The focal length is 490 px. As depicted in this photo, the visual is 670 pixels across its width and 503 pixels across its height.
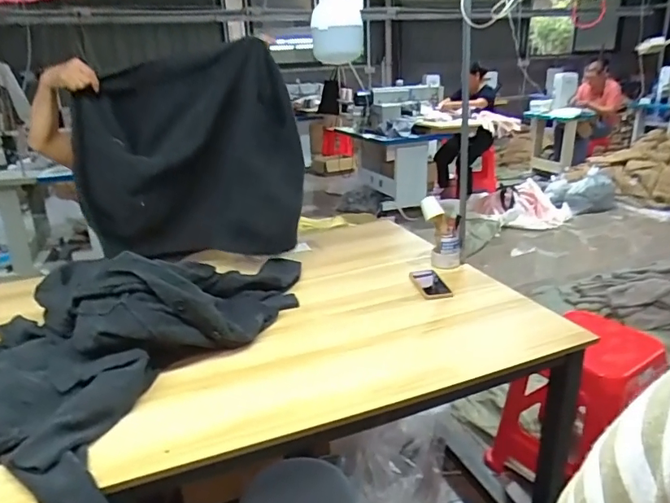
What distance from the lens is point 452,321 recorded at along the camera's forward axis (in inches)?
46.87

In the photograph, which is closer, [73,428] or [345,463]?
[73,428]

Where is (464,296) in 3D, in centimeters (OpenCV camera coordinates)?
(34.7, 12.1, 130.6)

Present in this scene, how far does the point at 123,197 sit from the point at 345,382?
878 mm

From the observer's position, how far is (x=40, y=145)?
1.339 metres

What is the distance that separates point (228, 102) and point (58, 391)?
0.830 metres

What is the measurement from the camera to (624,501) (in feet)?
0.652

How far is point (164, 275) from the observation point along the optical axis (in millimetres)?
1020

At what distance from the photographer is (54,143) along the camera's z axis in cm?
132.8

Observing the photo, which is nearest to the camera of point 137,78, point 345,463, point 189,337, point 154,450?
point 154,450

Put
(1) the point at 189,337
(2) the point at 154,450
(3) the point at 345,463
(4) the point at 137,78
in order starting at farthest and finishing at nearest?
(3) the point at 345,463
(4) the point at 137,78
(1) the point at 189,337
(2) the point at 154,450

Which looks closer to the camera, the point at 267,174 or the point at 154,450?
the point at 154,450

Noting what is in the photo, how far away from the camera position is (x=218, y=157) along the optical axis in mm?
1403

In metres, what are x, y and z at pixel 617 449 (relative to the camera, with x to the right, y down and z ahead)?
(0.118, 0.083, 0.205)

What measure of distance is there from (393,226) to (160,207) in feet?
2.790

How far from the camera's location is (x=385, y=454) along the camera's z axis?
1.595m

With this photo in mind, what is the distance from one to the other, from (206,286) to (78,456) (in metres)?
0.502

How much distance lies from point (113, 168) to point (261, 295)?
56.3 cm

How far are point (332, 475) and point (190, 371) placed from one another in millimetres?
481

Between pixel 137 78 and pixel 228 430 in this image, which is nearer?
pixel 228 430

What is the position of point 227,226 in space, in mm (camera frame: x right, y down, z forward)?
(-327, -75, 1482)

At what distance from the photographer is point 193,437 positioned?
842 mm

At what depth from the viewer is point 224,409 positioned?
0.877 metres
